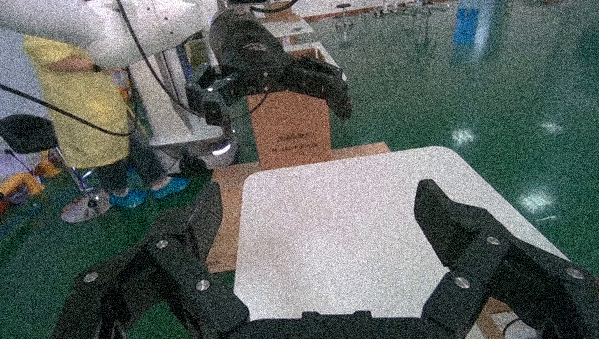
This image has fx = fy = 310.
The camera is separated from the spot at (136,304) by 94 mm.
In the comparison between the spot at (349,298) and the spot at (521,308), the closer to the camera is the spot at (521,308).
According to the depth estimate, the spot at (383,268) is 585 mm from the camera.
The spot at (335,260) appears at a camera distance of 612 mm.
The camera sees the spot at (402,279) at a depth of 560 mm.
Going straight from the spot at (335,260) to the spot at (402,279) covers 131 mm.
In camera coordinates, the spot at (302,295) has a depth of 550 mm.
